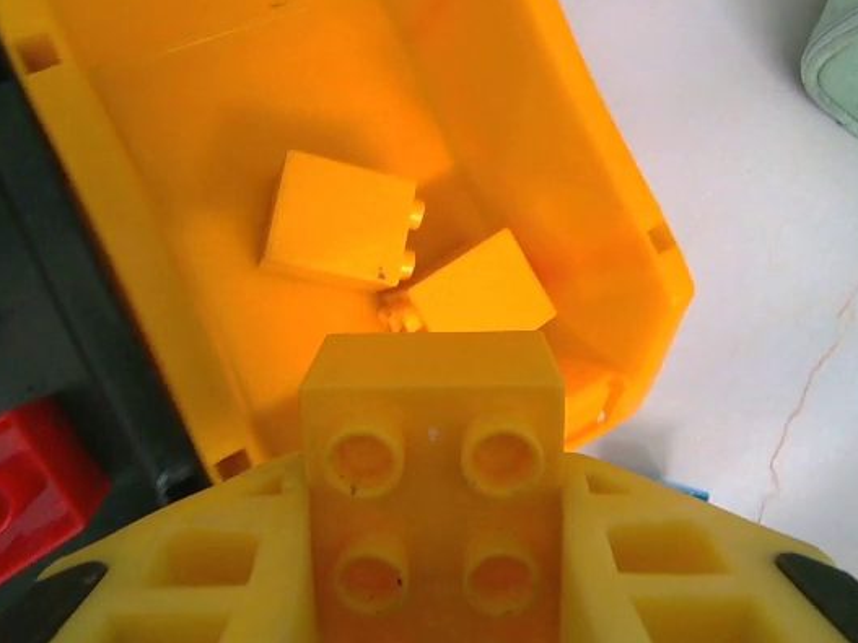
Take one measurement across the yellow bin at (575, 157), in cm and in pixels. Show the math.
Actual size ≈ 12.0 cm
Opposite edges: (104, 242), (569, 25)
Size in the image = √((569 - 104)² + (242 - 25)²) = 513 px
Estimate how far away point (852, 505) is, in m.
0.271
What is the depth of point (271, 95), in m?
0.207
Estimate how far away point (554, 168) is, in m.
0.180
